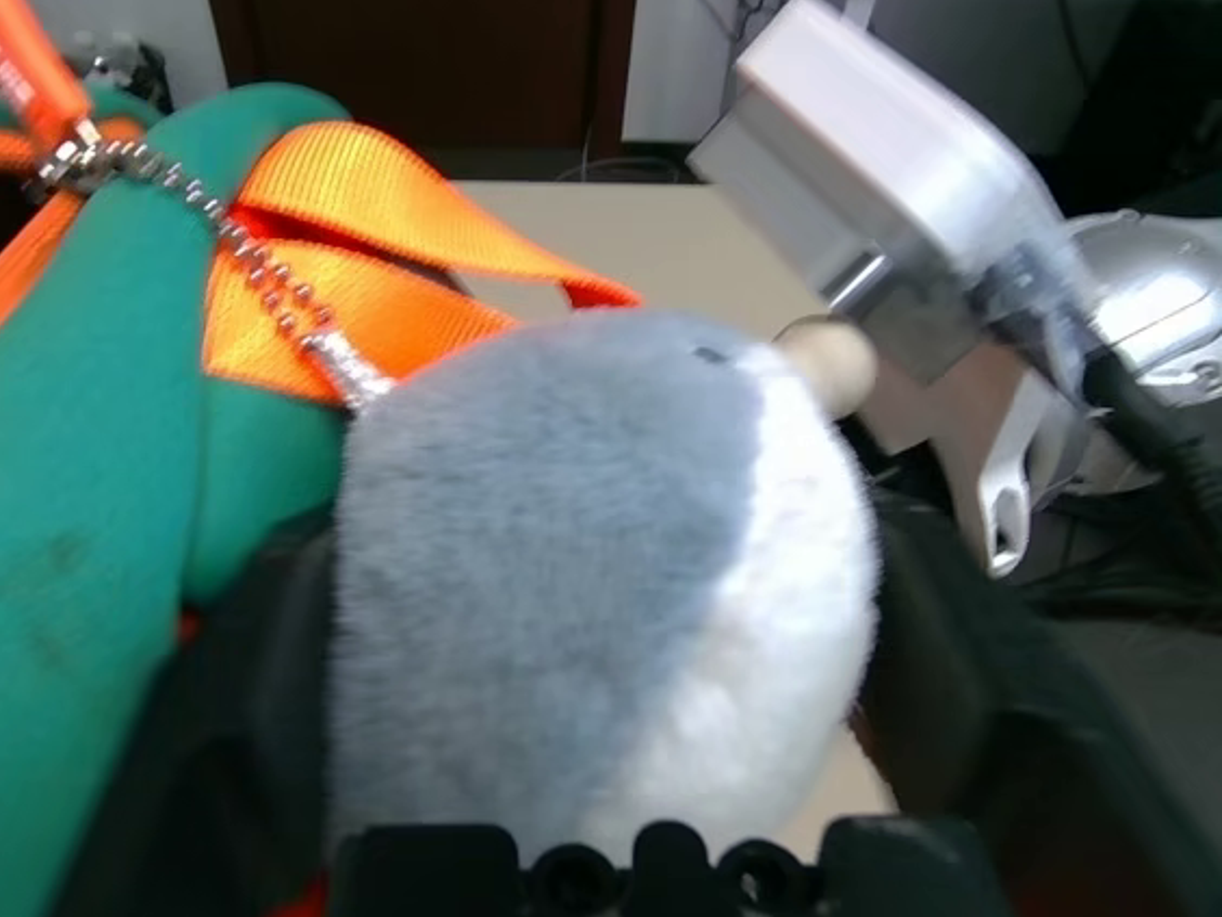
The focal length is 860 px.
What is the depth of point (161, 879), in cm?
7.1
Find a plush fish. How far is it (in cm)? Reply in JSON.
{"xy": [607, 566], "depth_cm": 8.7}
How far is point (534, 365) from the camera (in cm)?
9.9
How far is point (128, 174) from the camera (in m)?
0.120
